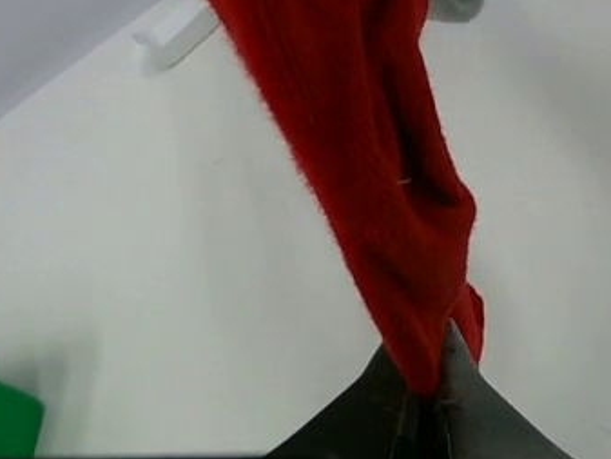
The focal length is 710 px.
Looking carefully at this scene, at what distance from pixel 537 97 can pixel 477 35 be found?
0.231 ft

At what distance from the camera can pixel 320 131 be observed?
8.6 centimetres

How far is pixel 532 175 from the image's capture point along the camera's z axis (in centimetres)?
34.6

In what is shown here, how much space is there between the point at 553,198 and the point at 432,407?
0.847 feet

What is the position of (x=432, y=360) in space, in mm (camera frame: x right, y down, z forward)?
(19, 20, 105)

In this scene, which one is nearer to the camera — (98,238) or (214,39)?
(98,238)

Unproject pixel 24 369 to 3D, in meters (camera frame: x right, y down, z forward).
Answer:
(-0.182, 0.092, 0.497)

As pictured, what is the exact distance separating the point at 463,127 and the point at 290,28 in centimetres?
32.2

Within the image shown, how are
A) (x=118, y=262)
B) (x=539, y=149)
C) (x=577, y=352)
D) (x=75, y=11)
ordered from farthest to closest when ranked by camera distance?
(x=75, y=11) → (x=118, y=262) → (x=539, y=149) → (x=577, y=352)

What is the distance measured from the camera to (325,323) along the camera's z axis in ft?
1.223

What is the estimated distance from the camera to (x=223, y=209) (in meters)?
0.468

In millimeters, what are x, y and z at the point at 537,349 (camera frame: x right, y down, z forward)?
(101, 52, 298)

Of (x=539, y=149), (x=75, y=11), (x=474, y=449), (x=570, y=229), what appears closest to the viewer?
(x=474, y=449)

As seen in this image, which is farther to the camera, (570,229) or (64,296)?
(64,296)

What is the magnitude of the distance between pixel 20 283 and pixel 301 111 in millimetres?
515

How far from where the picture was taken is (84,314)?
0.492 m

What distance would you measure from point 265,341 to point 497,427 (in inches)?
12.18

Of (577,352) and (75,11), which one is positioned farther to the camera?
(75,11)

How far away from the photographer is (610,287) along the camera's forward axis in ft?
0.961

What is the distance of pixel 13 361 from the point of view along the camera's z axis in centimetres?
50.9

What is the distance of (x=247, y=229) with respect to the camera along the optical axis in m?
0.445

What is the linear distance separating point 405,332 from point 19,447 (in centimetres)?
39.9

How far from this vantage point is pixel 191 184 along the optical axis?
19.76 inches
